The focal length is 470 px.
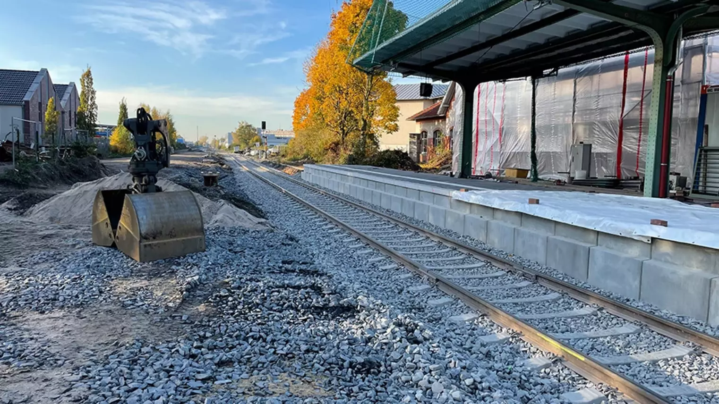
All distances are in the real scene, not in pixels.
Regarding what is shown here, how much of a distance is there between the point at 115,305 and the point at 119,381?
195cm

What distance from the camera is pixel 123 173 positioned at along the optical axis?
14430mm

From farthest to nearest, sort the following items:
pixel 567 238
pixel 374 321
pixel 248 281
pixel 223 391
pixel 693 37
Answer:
pixel 693 37 → pixel 567 238 → pixel 248 281 → pixel 374 321 → pixel 223 391

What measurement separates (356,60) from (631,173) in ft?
38.7

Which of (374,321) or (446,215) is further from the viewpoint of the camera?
(446,215)

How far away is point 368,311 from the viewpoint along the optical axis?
535 centimetres

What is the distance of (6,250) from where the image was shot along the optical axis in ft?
24.8

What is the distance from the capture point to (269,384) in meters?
3.59

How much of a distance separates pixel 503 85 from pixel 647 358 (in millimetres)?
21463

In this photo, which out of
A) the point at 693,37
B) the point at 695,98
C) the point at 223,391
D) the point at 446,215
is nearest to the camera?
the point at 223,391

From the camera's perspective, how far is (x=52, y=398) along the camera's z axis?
317cm

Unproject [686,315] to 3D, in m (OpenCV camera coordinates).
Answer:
(3.75, 1.31, 5.38)

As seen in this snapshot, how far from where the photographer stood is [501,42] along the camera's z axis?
1427cm

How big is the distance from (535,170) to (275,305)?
16.2 meters

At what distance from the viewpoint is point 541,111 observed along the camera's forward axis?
23.1 metres

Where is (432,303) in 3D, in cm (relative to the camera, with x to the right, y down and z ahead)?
(92, 129, 596)

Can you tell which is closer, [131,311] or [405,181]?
[131,311]

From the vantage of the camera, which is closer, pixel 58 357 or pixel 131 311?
pixel 58 357

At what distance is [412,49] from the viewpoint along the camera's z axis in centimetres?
1552

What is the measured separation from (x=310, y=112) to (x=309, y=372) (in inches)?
1503

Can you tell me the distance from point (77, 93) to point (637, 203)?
75.2 meters

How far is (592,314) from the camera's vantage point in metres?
5.59

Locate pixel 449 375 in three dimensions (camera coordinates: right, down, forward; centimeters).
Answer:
(75, 144, 390)
